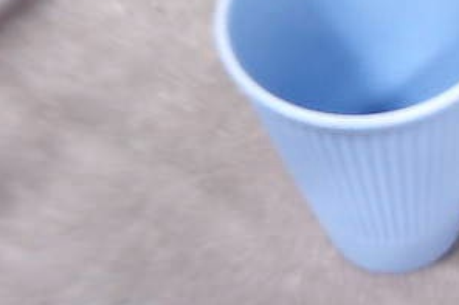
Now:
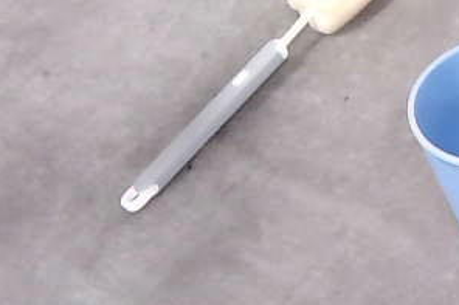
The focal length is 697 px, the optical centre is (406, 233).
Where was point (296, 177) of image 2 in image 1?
[77, 120]
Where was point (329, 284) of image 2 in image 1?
[112, 286]
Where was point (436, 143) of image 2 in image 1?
[267, 84]
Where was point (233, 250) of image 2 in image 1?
out of view
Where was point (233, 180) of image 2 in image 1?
out of view
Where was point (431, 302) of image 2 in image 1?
out of view
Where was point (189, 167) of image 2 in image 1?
out of view
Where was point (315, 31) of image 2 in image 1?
out of view
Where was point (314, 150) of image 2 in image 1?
[107, 83]
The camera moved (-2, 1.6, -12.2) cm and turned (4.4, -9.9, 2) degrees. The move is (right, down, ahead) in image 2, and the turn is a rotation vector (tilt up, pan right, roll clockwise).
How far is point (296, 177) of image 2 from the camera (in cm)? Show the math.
In image 1: (77, 120)
Lens distortion: small
Corrected for the turn = (77, 120) rotated by (-4.4, 9.9, -2) degrees = (214, 188)
Parallax in x = 214 − 296 = -82 px
Pixels from centre = 214 − 406 = -192 px
Depth = (focal length × move right − pixels from centre × move ahead) ÷ parallax = (697 × (-2) − (-192) × (-12.2)) ÷ (-82) = (-1394 − 2342.4) ÷ (-82) = -3736.4 ÷ (-82) = 45.6 cm
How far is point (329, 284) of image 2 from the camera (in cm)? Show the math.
In image 1: (112, 286)
Lens distortion: small
Corrected for the turn = (112, 286) rotated by (-4.4, 9.9, -2) degrees = (246, 344)
Parallax in x = 246 − 329 = -83 px
Pixels from centre = 246 − 406 = -160 px
Depth = (focal length × move right − pixels from centre × move ahead) ÷ parallax = (697 × (-2) − (-160) × (-12.2)) ÷ (-83) = (-1394 − 1952) ÷ (-83) = -3346 ÷ (-83) = 40.3 cm
